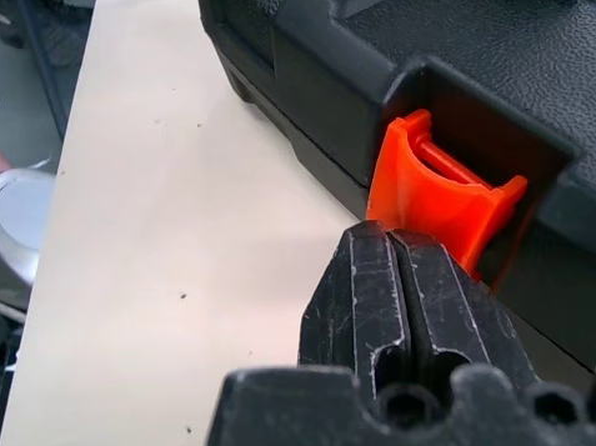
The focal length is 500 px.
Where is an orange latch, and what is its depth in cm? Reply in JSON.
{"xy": [439, 196], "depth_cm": 9.4}
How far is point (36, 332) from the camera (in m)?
0.143
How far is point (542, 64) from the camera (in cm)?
9.7
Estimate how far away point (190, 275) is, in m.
0.152
